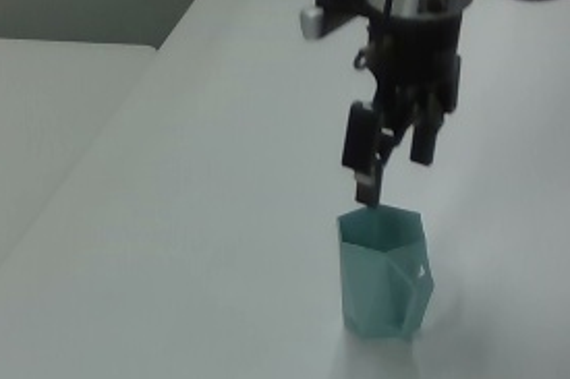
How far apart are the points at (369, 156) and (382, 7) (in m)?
0.122
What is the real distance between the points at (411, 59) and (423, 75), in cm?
1.9
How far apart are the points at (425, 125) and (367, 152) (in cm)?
12.0
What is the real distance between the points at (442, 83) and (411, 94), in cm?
7.4
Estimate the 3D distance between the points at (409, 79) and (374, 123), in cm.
4.7
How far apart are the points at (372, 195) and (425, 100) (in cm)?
9.4
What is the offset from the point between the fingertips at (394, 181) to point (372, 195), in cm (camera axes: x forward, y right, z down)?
-4.1, -2.8, 1.7
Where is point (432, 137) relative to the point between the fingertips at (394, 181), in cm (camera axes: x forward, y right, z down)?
0.5, 3.5, -4.0
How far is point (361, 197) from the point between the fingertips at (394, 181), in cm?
5.5
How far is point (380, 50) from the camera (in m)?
1.045
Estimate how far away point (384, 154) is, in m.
1.077
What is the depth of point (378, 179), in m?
1.092
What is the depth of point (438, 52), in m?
1.032
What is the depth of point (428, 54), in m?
1.031
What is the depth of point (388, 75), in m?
1.049
